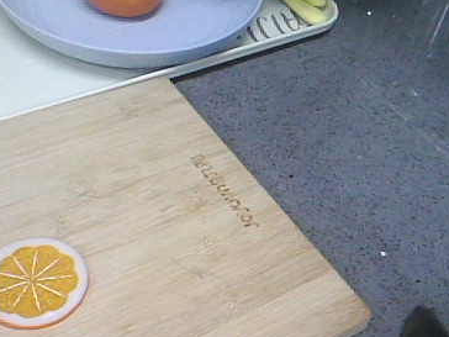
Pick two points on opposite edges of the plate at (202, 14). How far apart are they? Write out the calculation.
True size ≈ 18.5 cm
Edges: (14, 22), (249, 22)
Size in pixels = 249 - 14 = 235 px
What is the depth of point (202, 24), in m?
0.523
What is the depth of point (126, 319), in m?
0.323
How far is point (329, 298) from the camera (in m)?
0.344
